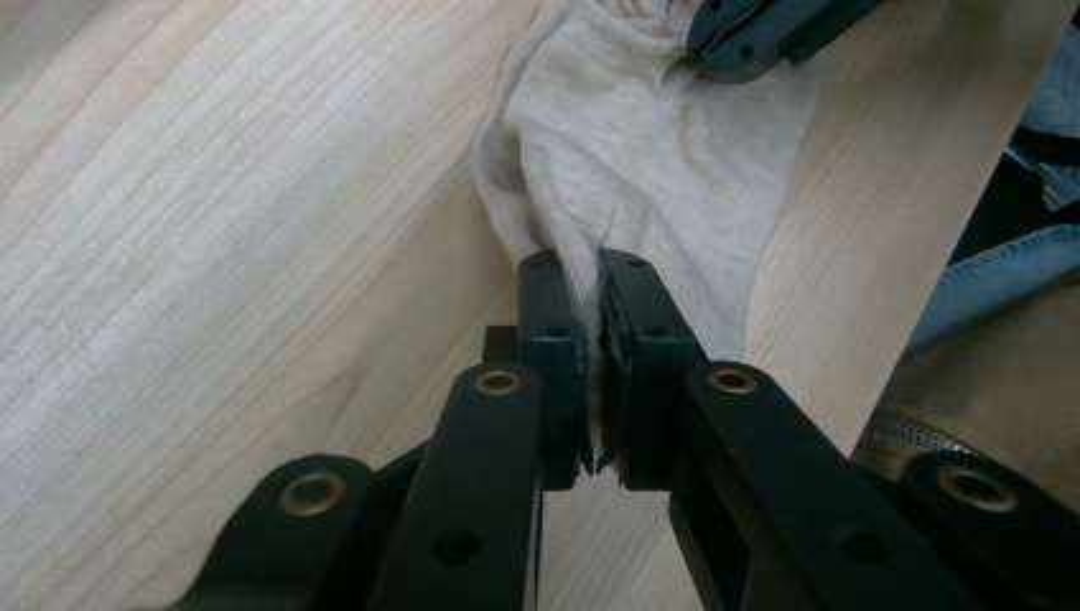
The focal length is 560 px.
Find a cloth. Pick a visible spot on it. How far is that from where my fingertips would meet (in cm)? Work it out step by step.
Where the fingertips would meet: at (564, 281), depth ~ 10.8 cm
Cloth: at (635, 156), depth ~ 15.5 cm
Forward = object depth - fingertip depth = 15.5 - 10.8 = 4.7 cm
Right of the fingertips ~ 2.2 cm
Down from the fingertips ~ -3.7 cm
Total distance = sqrt(forward**2 + right**2 + down**2) = sqrt(4.7**2 + 2.2**2 + (-3.7)**2) = 6.4 cm
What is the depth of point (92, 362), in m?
0.120
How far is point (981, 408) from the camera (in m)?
0.205
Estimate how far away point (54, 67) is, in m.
0.128
